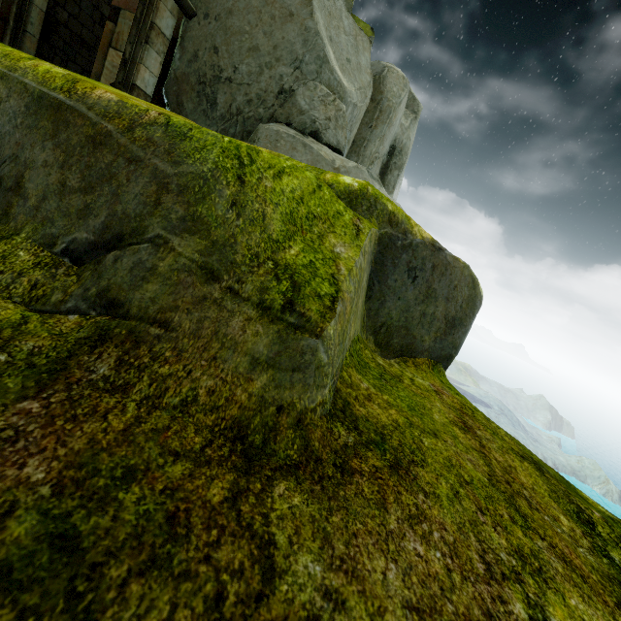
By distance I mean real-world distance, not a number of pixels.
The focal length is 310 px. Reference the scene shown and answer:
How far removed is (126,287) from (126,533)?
748 millimetres

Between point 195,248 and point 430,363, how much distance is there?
8.06 ft

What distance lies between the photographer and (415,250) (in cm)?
265

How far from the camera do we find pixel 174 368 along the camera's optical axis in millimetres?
974

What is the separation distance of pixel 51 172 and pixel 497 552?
232 centimetres

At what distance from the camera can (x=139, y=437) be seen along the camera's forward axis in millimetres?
812

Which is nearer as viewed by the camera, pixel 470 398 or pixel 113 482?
pixel 113 482

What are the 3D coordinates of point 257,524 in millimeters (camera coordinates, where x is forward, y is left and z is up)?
(760, 129, -524)

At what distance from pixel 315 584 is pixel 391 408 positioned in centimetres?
95

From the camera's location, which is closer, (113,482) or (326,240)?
(113,482)

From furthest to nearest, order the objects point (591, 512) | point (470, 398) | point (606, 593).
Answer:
point (470, 398) → point (591, 512) → point (606, 593)

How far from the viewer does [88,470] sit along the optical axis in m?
0.69

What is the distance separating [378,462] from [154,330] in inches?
36.5

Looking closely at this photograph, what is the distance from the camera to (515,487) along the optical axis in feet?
5.40

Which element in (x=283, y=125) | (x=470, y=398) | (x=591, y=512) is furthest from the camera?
(x=470, y=398)

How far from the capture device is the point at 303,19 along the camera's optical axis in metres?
7.10

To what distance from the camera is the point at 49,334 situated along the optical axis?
3.11 ft

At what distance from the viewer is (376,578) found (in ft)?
2.56

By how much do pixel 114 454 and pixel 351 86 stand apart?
34.2 feet

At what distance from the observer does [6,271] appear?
1119 millimetres

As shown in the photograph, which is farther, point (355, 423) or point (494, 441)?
point (494, 441)

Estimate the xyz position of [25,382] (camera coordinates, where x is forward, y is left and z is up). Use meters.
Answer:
(0.80, 0.73, -0.19)

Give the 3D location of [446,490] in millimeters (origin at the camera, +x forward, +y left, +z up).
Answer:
(1212, -532, -703)
